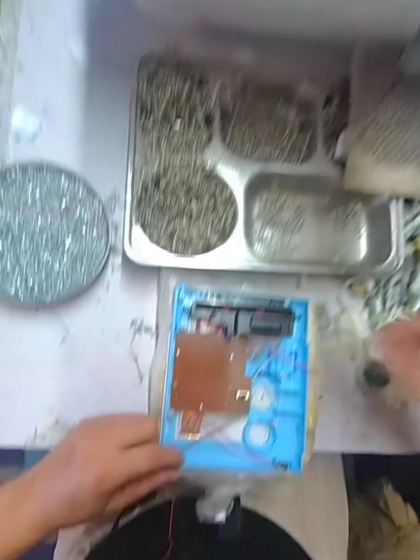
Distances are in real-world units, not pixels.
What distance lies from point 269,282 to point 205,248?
0.081 m

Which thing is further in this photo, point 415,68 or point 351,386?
point 351,386

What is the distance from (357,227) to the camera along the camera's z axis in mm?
404

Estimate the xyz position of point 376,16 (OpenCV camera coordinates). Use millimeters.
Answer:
(163, -256, 370)

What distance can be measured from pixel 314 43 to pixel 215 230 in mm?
239

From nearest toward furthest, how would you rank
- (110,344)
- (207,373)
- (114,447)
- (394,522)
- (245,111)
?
(114,447) < (207,373) < (110,344) < (245,111) < (394,522)

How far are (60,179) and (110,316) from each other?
144 millimetres

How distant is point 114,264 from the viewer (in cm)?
36.7

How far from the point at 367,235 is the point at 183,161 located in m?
0.217

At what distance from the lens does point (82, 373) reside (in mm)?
346

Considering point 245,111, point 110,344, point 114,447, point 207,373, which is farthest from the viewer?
point 245,111

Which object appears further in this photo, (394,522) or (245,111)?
(394,522)

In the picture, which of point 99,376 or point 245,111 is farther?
point 245,111

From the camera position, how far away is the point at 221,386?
31.9cm

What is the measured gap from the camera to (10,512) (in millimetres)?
258

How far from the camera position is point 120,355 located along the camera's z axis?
13.97 inches

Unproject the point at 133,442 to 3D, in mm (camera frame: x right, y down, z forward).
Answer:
(-62, 133, 272)

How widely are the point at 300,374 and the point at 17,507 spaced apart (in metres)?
0.264

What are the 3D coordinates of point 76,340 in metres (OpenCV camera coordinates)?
(-0.134, 0.062, 0.349)

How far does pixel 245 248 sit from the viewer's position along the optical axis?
0.361 m

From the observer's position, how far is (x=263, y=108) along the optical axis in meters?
0.399

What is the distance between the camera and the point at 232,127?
0.396m

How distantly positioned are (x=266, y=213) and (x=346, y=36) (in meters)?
0.196
